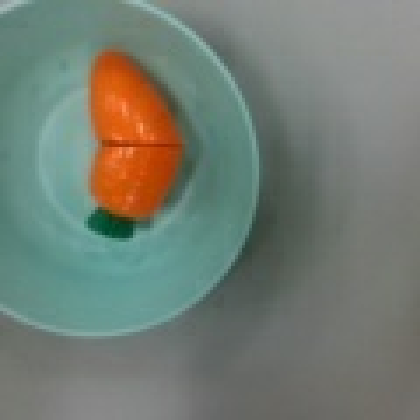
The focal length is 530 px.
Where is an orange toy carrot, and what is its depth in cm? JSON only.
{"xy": [138, 155], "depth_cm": 21.6}
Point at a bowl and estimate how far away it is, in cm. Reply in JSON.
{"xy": [57, 274], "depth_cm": 24.0}
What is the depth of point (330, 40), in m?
0.238
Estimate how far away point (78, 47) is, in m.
0.228
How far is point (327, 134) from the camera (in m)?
0.246
